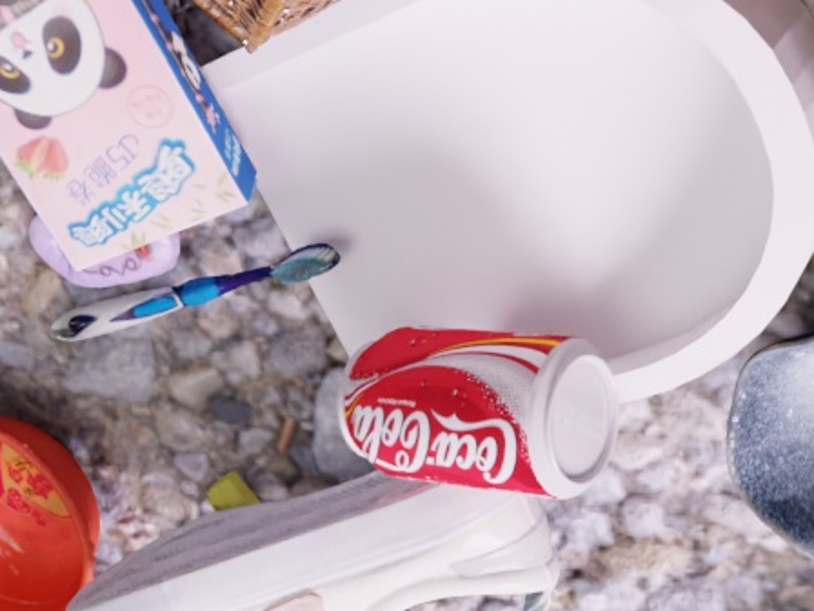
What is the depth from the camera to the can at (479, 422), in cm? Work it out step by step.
Edges: (344, 394), (617, 430)
Actual size across the line of sight ≈ 11.2 cm
Apparent size = √((617 − 344)² + (430 − 394)²) = 275 px
Focal length ≈ 1670 px
Depth = focal length × actual size / apparent size = 1670 × 11.2 / 275 = 68.0 cm
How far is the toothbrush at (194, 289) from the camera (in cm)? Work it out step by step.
Edges: (50, 331), (341, 254)
Actual size across the line of sight ≈ 13.8 cm
Apparent size = √((341 − 50)² + (331 − 254)²) = 301 px
Depth = focal length × actual size / apparent size = 1670 × 13.8 / 301 = 76.6 cm
